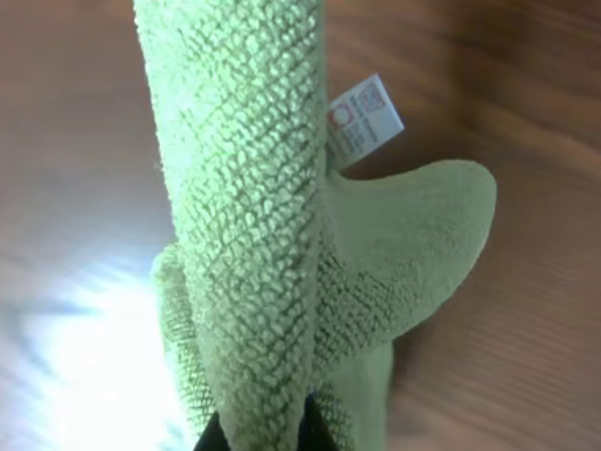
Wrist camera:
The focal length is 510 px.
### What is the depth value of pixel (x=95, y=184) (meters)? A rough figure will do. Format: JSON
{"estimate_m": 0.34}

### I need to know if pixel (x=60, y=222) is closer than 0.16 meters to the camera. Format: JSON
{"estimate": false}

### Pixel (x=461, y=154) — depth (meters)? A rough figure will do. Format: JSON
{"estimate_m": 0.32}

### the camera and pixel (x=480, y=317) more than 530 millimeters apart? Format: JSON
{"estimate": false}

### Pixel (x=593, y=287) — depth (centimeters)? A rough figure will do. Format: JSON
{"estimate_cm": 32}

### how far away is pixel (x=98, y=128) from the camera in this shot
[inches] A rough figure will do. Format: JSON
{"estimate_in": 13}

